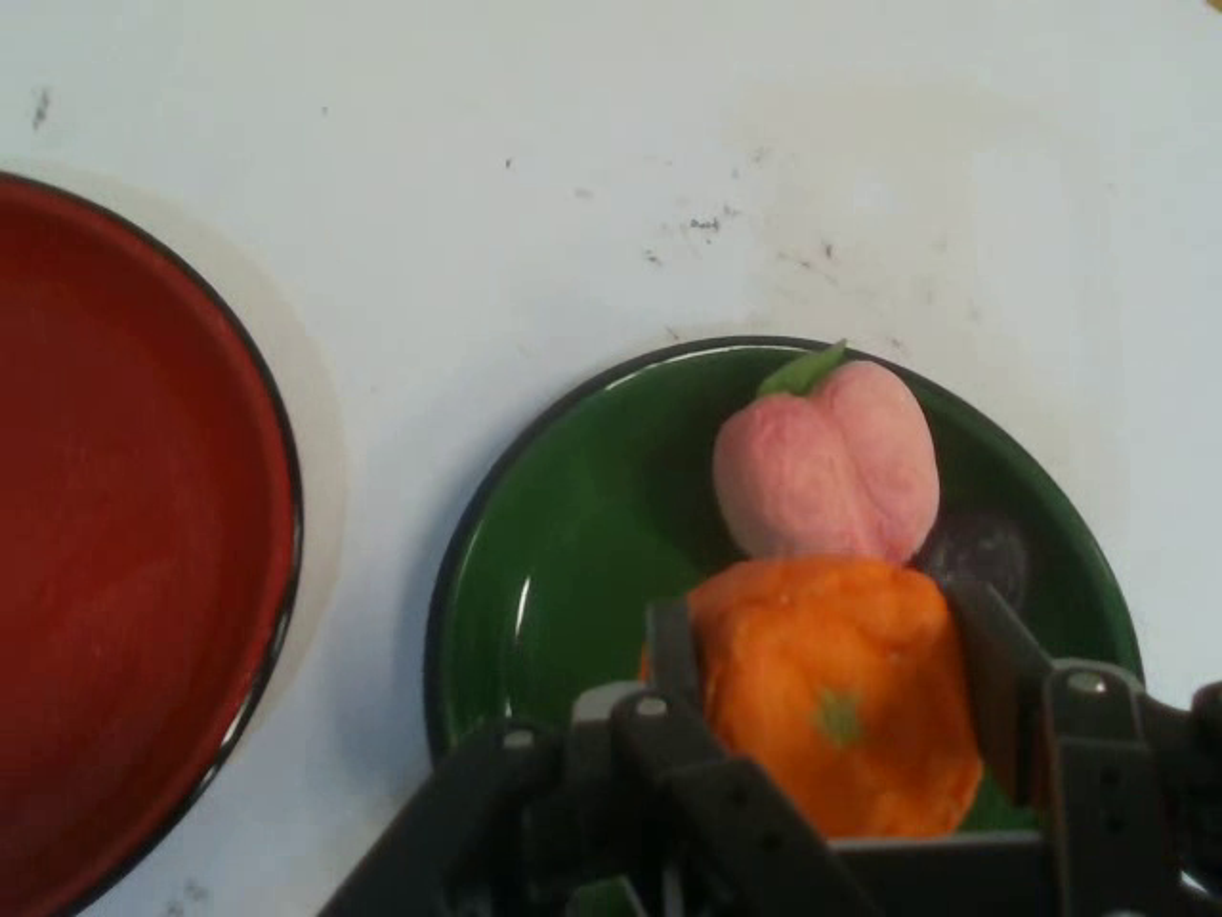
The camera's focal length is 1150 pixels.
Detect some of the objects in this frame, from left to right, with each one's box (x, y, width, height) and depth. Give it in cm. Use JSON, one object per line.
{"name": "red plate", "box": [0, 176, 302, 741], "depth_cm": 36.4}
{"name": "green plate", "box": [426, 338, 716, 419], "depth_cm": 38.9}
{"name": "pink peach", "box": [714, 361, 225, 201], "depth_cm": 34.8}

